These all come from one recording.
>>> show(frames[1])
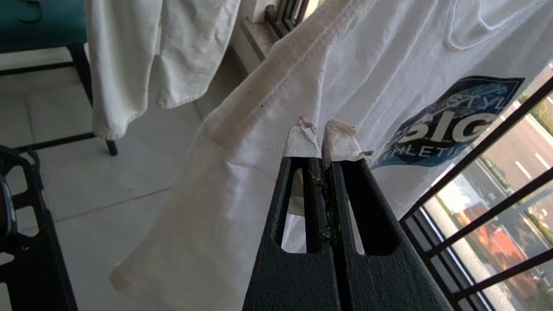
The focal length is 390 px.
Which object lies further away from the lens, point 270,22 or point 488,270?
Point 270,22.
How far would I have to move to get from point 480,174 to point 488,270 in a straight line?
228 mm.
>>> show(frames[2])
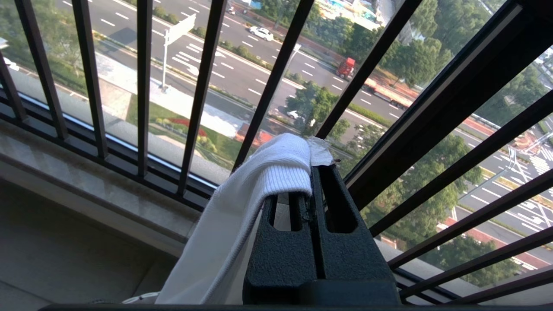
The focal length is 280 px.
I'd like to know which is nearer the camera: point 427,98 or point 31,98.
Point 427,98.
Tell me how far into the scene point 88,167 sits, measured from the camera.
702 mm.
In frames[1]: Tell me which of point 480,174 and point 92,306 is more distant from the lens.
Point 92,306.
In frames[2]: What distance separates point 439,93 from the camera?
414 mm.
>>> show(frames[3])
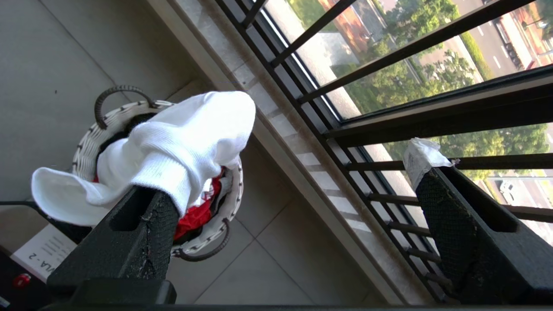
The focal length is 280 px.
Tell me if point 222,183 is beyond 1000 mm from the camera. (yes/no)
No.
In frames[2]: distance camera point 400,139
483 mm.
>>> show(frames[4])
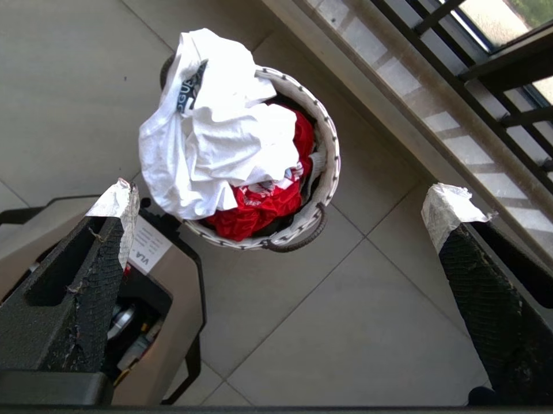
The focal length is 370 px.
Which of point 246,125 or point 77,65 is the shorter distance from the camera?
Point 246,125.
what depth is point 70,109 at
879 mm.
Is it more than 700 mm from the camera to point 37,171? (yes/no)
Yes.
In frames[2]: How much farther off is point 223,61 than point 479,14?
109 mm.
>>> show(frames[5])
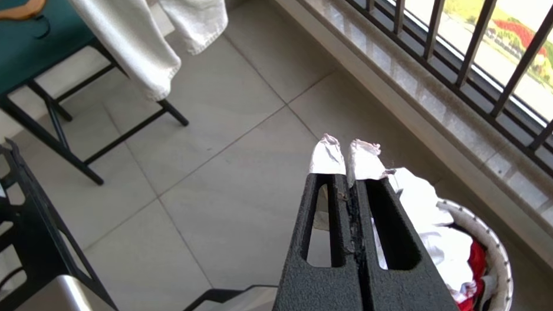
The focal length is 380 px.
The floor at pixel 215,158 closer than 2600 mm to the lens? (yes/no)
Yes.
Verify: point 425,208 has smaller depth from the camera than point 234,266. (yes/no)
Yes.
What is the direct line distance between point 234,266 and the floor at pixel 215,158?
361 mm.
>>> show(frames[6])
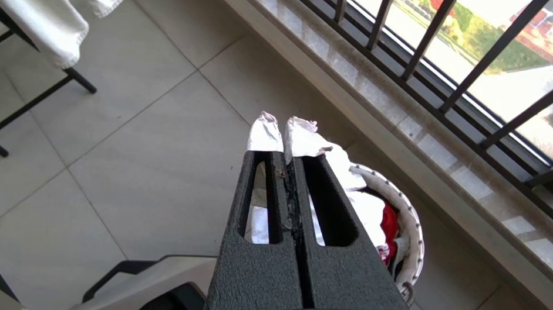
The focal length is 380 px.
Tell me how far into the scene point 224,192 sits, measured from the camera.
1143 mm.
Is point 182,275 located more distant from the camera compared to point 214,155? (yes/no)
No.
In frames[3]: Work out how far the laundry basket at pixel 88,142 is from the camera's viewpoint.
556 mm.
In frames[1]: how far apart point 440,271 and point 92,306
888 mm.
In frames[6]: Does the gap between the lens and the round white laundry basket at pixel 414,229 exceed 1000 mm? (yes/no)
No.
